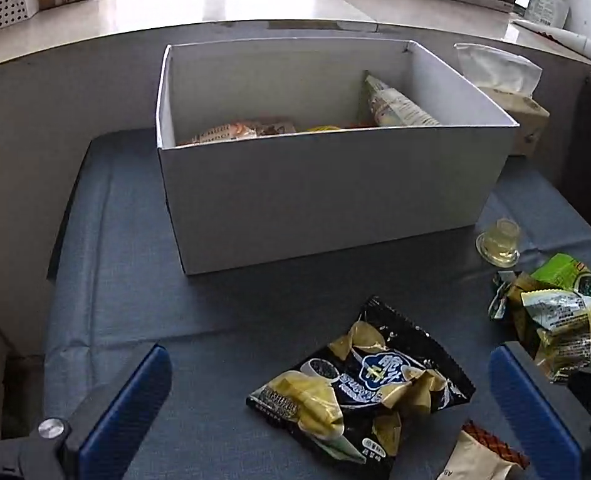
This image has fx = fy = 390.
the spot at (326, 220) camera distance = 0.298 m
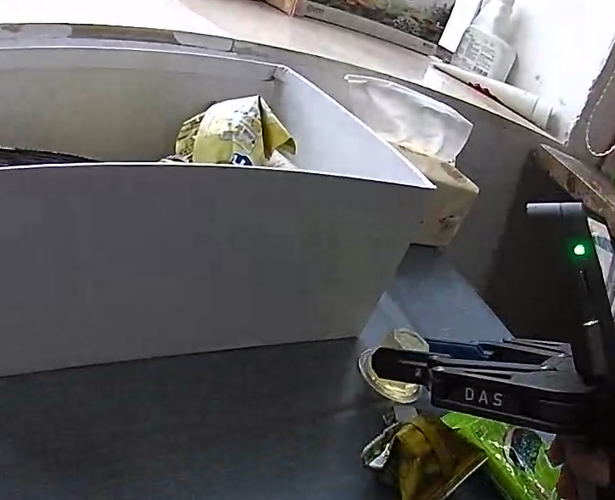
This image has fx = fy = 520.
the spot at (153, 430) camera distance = 0.235 m
